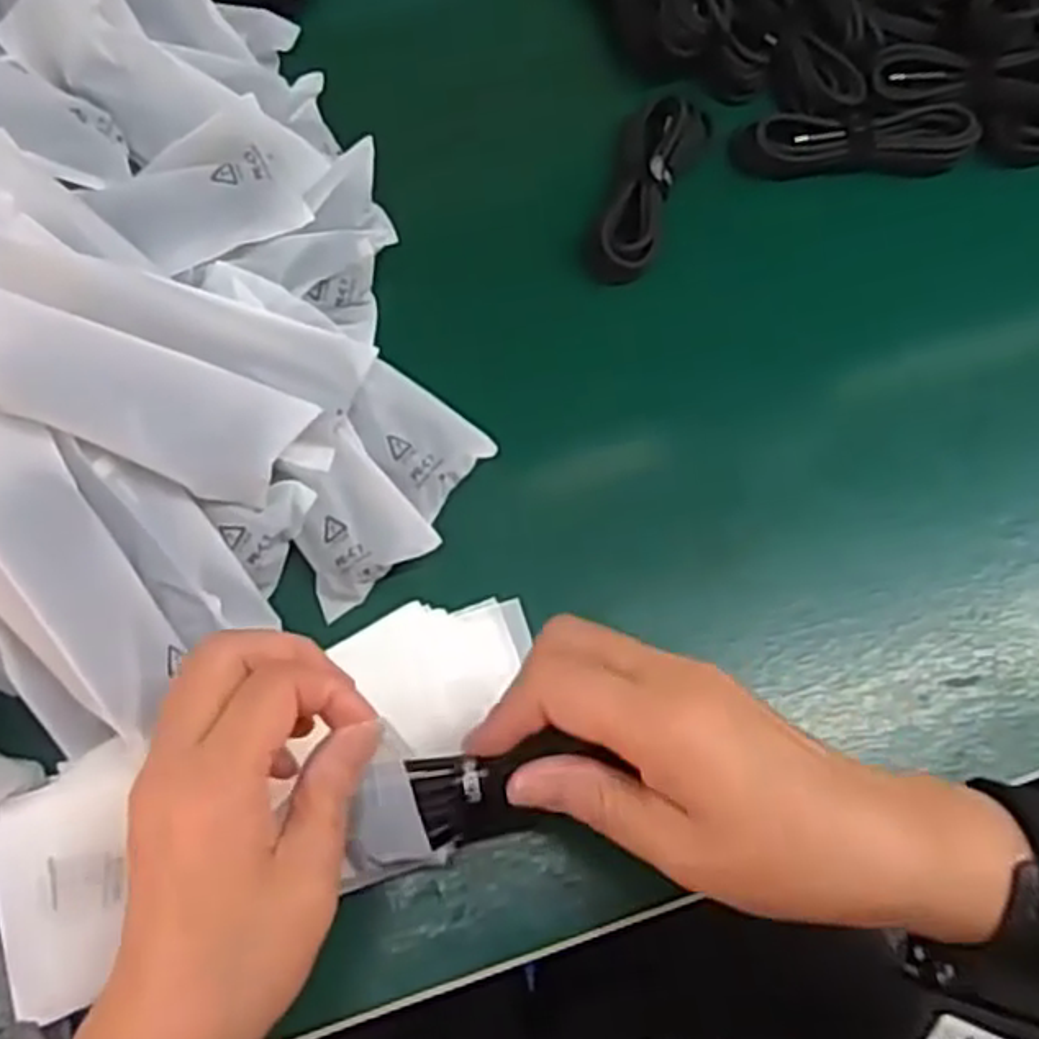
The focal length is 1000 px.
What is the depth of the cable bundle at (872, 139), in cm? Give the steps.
Edges: (732, 151), (981, 136)
Physical size ≈ 12.6 cm
Size in the image = √((981 − 732)² + (151 − 136)²) = 249 px
Distance = focal length × physical size / size in the image = 1000 × 12.6 / 249 = 50.6 cm
